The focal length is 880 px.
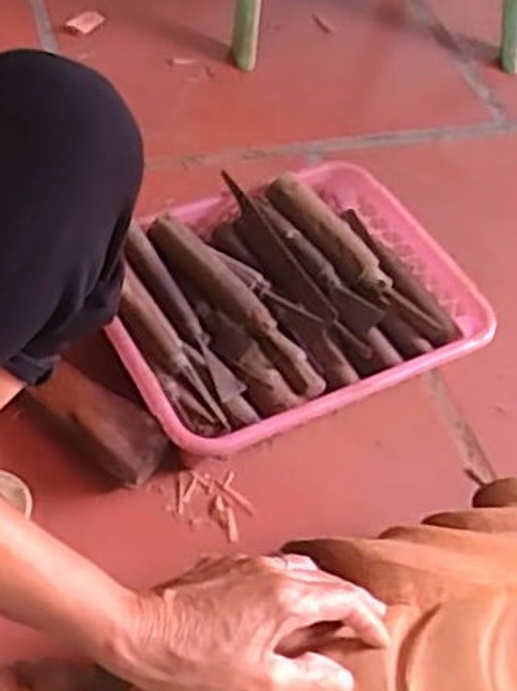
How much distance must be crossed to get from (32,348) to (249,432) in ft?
0.839

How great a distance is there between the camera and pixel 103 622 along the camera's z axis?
0.416m

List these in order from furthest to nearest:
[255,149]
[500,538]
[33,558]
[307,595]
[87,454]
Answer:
[255,149] > [87,454] > [500,538] > [307,595] > [33,558]

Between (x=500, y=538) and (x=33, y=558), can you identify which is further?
(x=500, y=538)

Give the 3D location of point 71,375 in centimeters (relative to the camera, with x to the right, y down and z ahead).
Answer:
(-15.5, 2.4, 71.4)

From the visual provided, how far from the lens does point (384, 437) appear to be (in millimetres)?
793

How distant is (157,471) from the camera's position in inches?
28.52

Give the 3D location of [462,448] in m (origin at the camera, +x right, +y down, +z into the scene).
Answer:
(0.170, 0.086, 0.806)

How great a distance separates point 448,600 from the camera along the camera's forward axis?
0.543m

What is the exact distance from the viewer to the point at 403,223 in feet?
2.762

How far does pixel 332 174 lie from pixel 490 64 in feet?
1.434

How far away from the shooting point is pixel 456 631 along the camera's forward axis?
0.529 m

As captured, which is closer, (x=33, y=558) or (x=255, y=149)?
(x=33, y=558)

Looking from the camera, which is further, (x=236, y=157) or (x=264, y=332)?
(x=236, y=157)

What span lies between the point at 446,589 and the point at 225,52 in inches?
29.03

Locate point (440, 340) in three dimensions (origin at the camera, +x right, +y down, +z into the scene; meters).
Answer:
(0.151, -0.007, 0.790)

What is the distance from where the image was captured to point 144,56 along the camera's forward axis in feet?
3.381

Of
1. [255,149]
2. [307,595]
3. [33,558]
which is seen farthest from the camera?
[255,149]

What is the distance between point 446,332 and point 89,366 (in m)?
0.309

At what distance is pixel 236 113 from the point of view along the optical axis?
3.401ft

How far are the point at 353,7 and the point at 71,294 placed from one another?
0.884 m

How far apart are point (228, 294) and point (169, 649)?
362mm

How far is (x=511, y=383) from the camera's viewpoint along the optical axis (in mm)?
861
